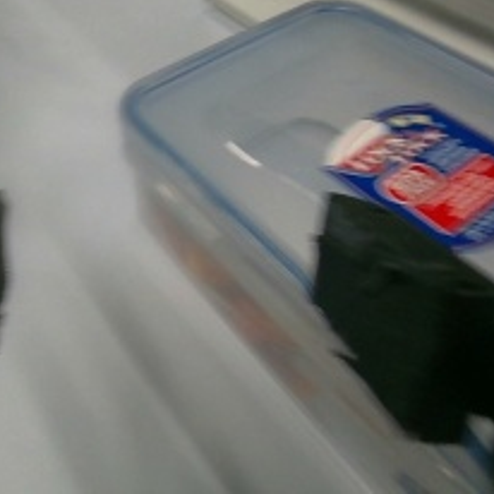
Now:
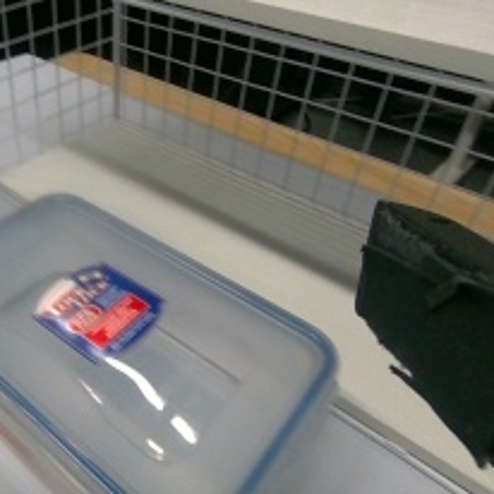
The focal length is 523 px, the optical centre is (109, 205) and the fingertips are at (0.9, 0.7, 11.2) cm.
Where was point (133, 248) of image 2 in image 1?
[473, 86]
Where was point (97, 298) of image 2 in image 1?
[427, 154]
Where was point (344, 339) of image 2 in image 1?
out of view
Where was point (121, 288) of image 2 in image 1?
[467, 145]
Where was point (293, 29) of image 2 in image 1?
out of view
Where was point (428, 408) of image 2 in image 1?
out of view
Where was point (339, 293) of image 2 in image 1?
out of view
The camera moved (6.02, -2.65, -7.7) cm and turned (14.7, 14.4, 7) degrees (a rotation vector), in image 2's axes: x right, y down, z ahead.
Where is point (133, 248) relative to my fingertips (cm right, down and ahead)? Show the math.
Match in image 1: (473, 86)
Lens distortion: small
Corrected for the turn = (473, 86) rotated by (-14.7, -14.4, -7) degrees = (290, 199)
Shift in x = 290 - 133 = 157 px
Pixels from centre = 290 - 109 = 181 px
Depth = (focal length * move right - pixels from centre * move ahead) / shift = (523 * 6.02 - 181 * (-7.7)) / 157 = (3148.46 - (-1393.7)) / 157 = 4542.16 / 157 = 28.9 cm
Right of the camera = (x - centre x) * depth / focal length = (133 - 109) * 28.9 / 523 = 1.3 cm
Down from the camera = (y - centre y) * depth / focal length = (248 - 205) * 28.9 / 523 = 2.4 cm
Offset = (right, down, depth) - fingertips = (1.3, 2.4, 28.9) - (0.9, 0.7, 11.2) = (0.4, 1.7, 17.7) cm
If I closed now, would that point be between the fingertips? no
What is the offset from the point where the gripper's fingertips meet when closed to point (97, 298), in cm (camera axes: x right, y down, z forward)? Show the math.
Match in image 1: (427, 154)
Lens distortion: small
Corrected for the turn = (427, 154) rotated by (-14.7, -14.4, -7) degrees = (268, 261)
Shift in x = 268 - 97 = 171 px
Pixels from centre = 268 - 109 = 159 px
Depth = (focal length * move right - pixels from centre * move ahead) / shift = (523 * 6.02 - 159 * (-7.7)) / 171 = (3148.46 - (-1224.3)) / 171 = 4372.76 / 171 = 25.6 cm
Right of the camera = (x - centre x) * depth / focal length = (97 - 109) * 25.6 / 523 = -0.6 cm
Down from the camera = (y - centre y) * depth / focal length = (298 - 205) * 25.6 / 523 = 4.6 cm
Offset = (right, down, depth) - fingertips = (-0.6, 4.6, 25.6) - (0.9, 0.7, 11.2) = (-1.5, 3.9, 14.4) cm
If I closed now, would that point be between the fingertips? no
